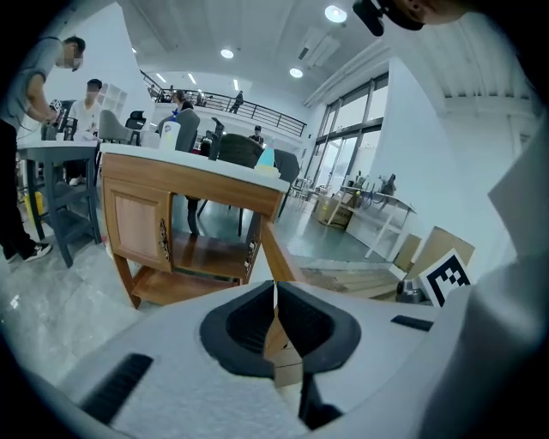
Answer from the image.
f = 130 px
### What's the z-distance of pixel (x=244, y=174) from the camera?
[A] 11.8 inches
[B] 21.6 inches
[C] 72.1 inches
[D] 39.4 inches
A

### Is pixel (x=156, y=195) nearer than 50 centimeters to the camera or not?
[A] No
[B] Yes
B

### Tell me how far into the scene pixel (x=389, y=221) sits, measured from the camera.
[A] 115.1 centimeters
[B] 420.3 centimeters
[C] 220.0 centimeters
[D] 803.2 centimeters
A

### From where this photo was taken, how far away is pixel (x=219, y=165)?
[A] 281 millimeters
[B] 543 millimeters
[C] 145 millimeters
A

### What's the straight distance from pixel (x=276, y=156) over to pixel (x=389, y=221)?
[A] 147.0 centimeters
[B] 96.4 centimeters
A

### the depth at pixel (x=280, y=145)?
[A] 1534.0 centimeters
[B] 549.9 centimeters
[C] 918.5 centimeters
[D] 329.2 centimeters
B

